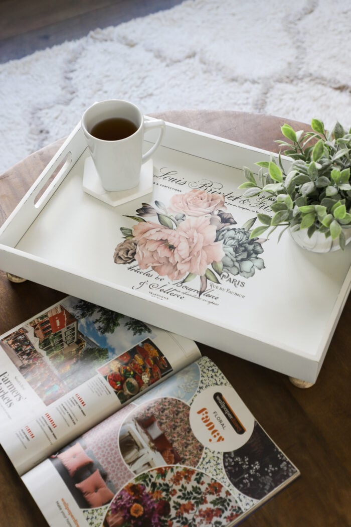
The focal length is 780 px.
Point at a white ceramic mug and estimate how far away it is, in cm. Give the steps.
Location: (119, 150)
Edges: (114, 99), (124, 189)
Span in pixels = sqrt((124 - 114)^2 + (189 - 99)^2) = 91 px
True span: about 12.4 cm
Distance from the camera = focal length * true span / span in pixels = 780 * 12.4 / 91 = 106.3 cm
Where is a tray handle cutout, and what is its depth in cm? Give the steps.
Location: (53, 178)
Edges: (35, 207), (70, 151)
Span in pixels = sqrt((70 - 35)^2 + (207 - 151)^2) = 66 px
True span: about 9.3 cm
Distance from the camera = focal length * true span / span in pixels = 780 * 9.3 / 66 = 109.9 cm
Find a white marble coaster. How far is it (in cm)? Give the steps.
Location: (120, 195)
Edges: (82, 183), (152, 185)
Span in pixels = sqrt((152 - 82)^2 + (185 - 183)^2) = 70 px
True span: about 9.7 cm
Distance from the camera = focal length * true span / span in pixels = 780 * 9.7 / 70 = 108.1 cm
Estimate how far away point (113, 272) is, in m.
1.019
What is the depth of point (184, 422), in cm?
94.1
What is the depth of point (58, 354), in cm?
98.8
